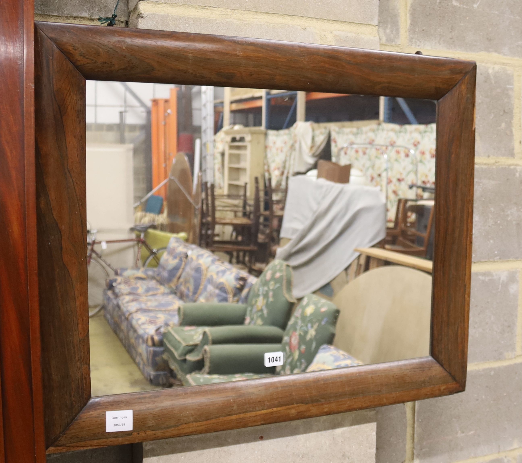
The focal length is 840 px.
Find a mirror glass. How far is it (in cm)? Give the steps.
Pixel: (253, 232)
Opposite edges: (88, 250), (433, 214)
Size in the image = √((433 - 88)² + (250 - 214)²) = 347 px
Physical size ≈ 64.7 cm
Depth = focal length × physical size / size in the image = 840 × 64.7 / 347 = 156.6 cm
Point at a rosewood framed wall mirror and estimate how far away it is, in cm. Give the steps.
Pixel: (245, 232)
Opposite edges: (38, 257), (470, 204)
Size in the image = √((470 - 38)² + (257 - 204)²) = 435 px
Physical size ≈ 80.1 cm
Depth = focal length × physical size / size in the image = 840 × 80.1 / 435 = 154.7 cm
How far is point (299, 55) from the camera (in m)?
1.49
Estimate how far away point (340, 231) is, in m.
1.67
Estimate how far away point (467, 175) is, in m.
1.65
